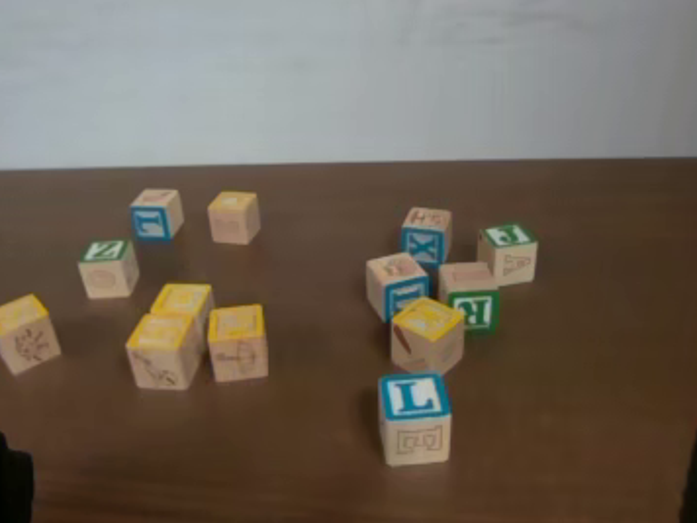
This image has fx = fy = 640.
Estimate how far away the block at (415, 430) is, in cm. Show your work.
Physical span ≈ 4.2 cm
Opposite edges: (412, 375), (418, 463)
Apparent span = √((418 - 412)² + (463 - 375)²) = 88 px
Distance from the camera = focal length × physical span / apparent span = 640 × 4.2 / 88 = 30.5 cm
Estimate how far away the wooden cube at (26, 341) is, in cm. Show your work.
Physical span ≈ 4.1 cm
Opposite edges: (10, 302), (36, 363)
Apparent span = √((36 - 10)² + (363 - 302)²) = 66 px
Distance from the camera = focal length × physical span / apparent span = 640 × 4.1 / 66 = 39.8 cm
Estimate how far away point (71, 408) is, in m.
0.356
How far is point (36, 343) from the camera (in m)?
0.388
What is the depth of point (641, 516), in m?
0.275
